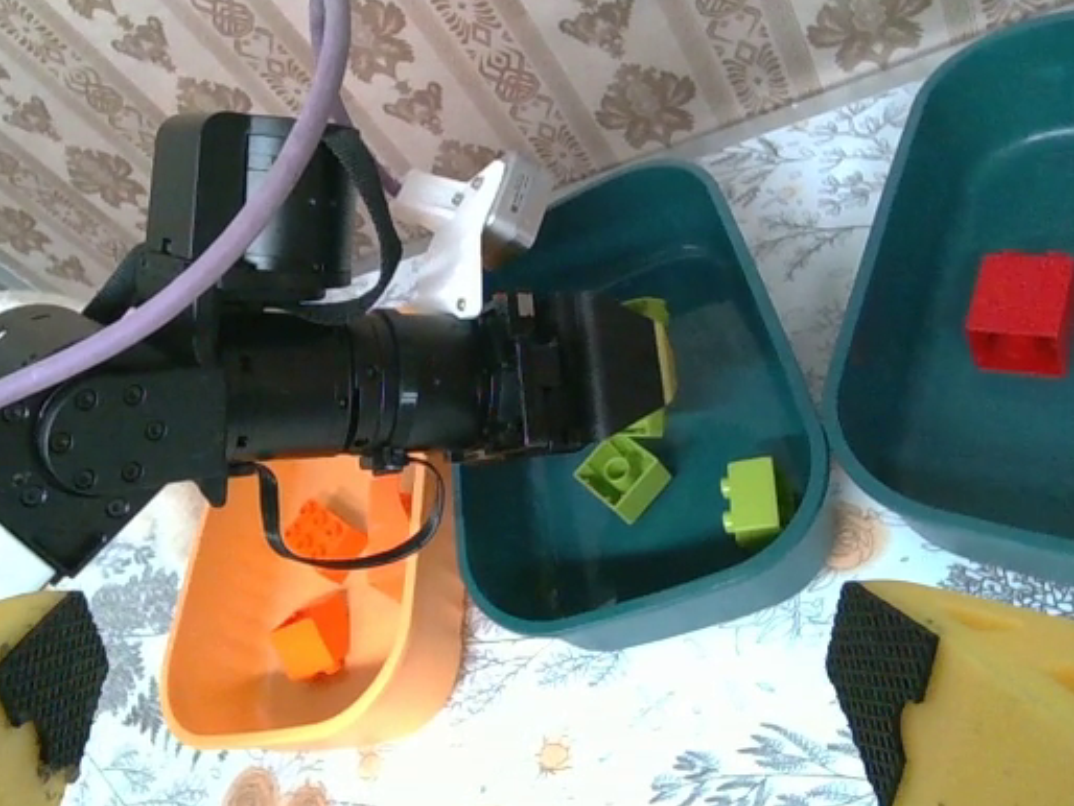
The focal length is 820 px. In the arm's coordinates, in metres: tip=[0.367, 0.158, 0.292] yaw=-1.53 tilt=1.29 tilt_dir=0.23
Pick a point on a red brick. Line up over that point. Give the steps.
Red brick: at (1020, 312)
Going straight down, the gripper lands: below the picture
Gap right in the picture ≈ 0.113 m
Gap up in the picture ≈ 0.185 m
Picture right, in the arm's axes = (cos(yaw), sin(yaw)) = (cos(-1.53), sin(-1.53)) = (0.041, -0.999)
Picture up, in the arm's axes = (-sin(yaw), cos(yaw)) = (0.999, 0.041)
Move = gap right × picture right + gap up × picture up = 0.113 × (0.041, -0.999) + 0.185 × (0.999, 0.041) = (0.189, -0.105) m
New position = tip + move = (0.367, 0.158) + (0.189, -0.105) = (0.556, 0.053) m
Length of the move = √(0.189² + (-0.105)²) = 0.216 m
Lined up already (within 0.02 m)? 0.216 ≥ 0.02, so no
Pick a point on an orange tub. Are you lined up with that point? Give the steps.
Orange tub: at (201, 702)
Going straight down, the gripper lands: below the picture
Gap right in the picture ≈ -0.309 m
Gap up in the picture ≈ 0.122 m
Picture right, in the arm's axes = (cos(yaw), sin(yaw)) = (cos(-1.53), sin(-1.53)) = (0.041, -0.999)
Picture up, in the arm's axes = (-sin(yaw), cos(yaw)) = (0.999, 0.041)
Move = gap right × picture right + gap up × picture up = -0.309 × (0.041, -0.999) + 0.122 × (0.999, 0.041) = (0.109, 0.314) m
New position = tip + move = (0.367, 0.158) + (0.109, 0.314) = (0.476, 0.472) m
Length of the move = √(0.109² + 0.314²) = 0.332 m
Lined up (within 0.02 m)? 0.332 ≥ 0.02, so no
